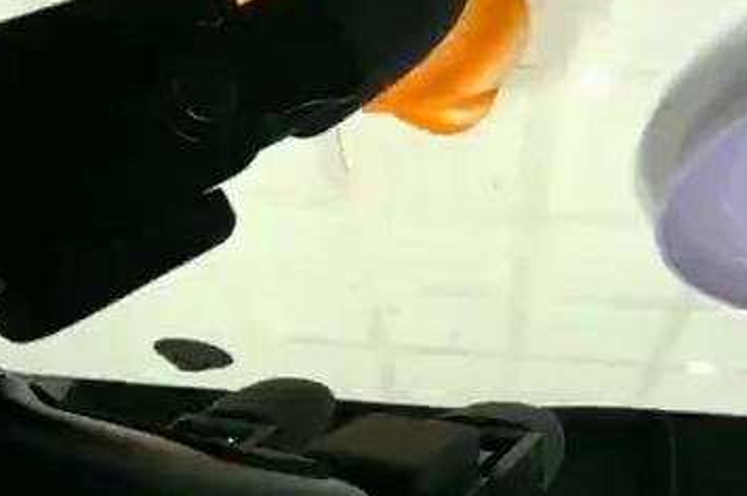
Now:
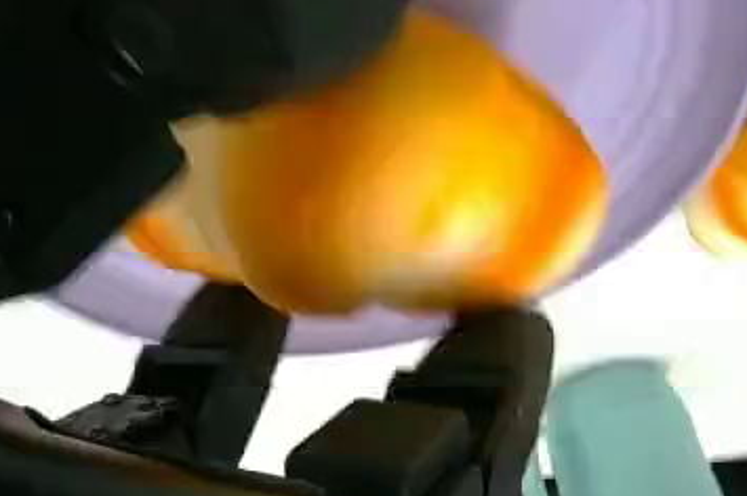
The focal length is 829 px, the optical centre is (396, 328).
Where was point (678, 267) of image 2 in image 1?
out of view
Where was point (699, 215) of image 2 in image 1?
out of view
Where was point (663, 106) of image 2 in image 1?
out of view
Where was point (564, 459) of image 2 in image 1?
out of view
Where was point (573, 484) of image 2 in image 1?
out of view
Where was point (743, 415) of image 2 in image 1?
out of view
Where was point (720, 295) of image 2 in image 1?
out of view
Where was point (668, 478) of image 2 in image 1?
out of view
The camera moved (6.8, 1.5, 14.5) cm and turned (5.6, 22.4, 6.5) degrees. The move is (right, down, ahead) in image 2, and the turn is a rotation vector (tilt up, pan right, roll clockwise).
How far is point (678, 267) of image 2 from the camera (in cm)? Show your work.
Same point in image 1: out of view, so can't triangulate
Estimated depth: about 32.5 cm
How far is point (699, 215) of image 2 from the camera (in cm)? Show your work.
Same point in image 1: out of view, so can't triangulate
Estimated depth: about 26.7 cm
